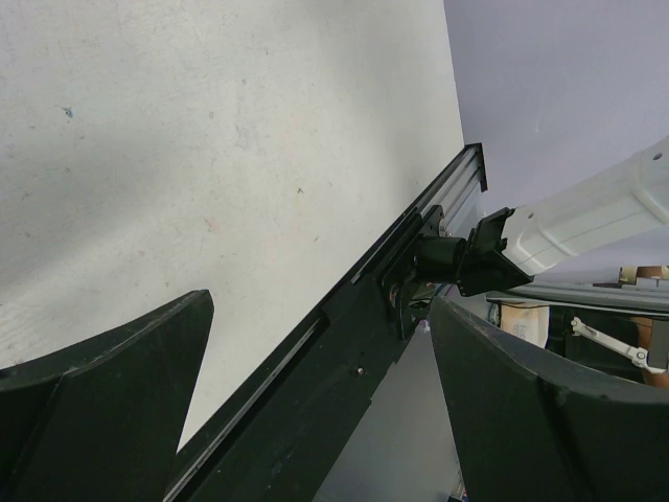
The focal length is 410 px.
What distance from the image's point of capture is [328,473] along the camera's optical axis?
0.427 metres

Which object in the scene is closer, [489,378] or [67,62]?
[489,378]

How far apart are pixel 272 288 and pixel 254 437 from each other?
4.94 inches

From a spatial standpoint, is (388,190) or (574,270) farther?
(574,270)

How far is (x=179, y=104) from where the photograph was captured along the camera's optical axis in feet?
0.883

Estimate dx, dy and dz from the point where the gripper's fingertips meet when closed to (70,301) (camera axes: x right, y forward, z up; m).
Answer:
(-0.138, 0.073, -0.008)

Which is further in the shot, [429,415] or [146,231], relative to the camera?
[429,415]

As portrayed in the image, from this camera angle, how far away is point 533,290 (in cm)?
80.2

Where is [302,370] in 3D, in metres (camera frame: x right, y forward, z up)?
(-0.028, 0.388, -0.108)

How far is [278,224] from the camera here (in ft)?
1.145

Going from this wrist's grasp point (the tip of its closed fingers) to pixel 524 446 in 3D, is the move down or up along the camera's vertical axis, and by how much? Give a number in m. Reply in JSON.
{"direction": "down", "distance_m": 0.019}

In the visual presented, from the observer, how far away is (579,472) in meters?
0.062

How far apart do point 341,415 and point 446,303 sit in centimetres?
34.4

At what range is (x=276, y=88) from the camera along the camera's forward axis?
0.338 metres

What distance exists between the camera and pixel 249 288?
32.7 centimetres

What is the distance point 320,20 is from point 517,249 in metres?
0.310

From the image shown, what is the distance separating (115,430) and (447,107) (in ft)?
2.132

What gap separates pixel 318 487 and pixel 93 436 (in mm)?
390

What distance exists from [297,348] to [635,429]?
34.8cm

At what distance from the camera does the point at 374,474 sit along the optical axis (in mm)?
506

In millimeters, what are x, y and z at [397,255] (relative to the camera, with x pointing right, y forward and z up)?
(81, 510, 0)

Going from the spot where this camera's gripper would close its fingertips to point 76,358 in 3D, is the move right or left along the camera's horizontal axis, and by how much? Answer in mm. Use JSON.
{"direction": "left", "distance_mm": 47}

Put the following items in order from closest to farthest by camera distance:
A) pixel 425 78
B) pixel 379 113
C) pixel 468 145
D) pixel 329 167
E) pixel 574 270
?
pixel 329 167
pixel 379 113
pixel 425 78
pixel 468 145
pixel 574 270

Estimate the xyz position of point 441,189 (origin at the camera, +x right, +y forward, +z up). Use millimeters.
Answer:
(167, 628, 101)

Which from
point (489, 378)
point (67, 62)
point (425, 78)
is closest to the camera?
point (489, 378)

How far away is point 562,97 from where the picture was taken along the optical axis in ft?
2.058

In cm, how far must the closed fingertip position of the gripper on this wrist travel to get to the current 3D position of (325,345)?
27.4
